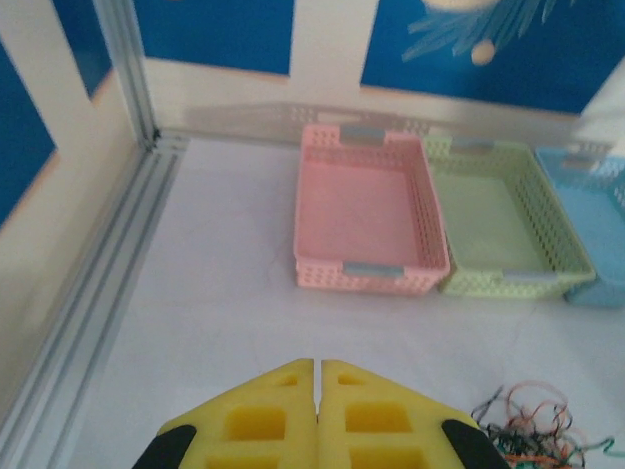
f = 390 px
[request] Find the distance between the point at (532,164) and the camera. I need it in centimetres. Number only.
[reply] 69.7
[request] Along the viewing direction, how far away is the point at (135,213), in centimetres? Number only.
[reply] 63.6
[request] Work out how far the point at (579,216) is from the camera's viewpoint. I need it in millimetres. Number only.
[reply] 727
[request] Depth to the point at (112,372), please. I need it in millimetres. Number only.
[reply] 468
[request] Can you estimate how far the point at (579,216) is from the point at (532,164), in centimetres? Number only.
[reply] 14.3
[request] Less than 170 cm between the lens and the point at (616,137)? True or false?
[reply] true
